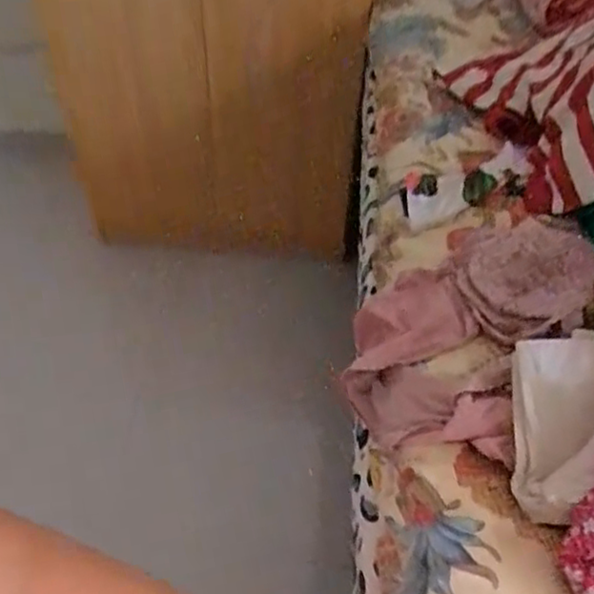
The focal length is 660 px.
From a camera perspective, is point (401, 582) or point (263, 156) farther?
point (263, 156)

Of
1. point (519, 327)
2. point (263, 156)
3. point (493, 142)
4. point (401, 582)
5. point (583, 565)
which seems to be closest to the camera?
point (583, 565)

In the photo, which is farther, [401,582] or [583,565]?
[401,582]

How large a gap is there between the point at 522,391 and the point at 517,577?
14.2 centimetres

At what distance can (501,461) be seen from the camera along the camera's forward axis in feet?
1.723

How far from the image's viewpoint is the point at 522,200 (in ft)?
2.506

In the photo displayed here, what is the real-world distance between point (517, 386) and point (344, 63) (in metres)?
0.899

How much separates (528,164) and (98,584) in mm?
692

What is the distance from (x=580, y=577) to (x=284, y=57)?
3.323 feet

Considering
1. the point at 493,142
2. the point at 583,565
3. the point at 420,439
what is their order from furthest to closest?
the point at 493,142 → the point at 420,439 → the point at 583,565

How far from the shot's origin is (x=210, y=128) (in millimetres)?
1394

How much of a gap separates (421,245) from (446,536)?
339 mm

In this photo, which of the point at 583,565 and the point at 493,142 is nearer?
the point at 583,565

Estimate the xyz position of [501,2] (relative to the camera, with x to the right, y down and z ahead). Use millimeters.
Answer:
(333, -481, 1159)

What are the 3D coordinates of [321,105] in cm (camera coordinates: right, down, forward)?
(4.6, -37.4, 133.8)

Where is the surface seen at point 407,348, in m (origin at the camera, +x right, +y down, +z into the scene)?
(0.104, 0.049, 0.626)

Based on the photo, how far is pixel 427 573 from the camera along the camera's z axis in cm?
46.6

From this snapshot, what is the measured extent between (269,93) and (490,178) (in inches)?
24.51

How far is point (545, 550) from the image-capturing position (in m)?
0.472

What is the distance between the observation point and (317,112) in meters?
1.343

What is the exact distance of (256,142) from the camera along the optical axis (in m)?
1.365

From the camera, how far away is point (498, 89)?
900 millimetres

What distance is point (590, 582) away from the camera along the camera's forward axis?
0.432 metres
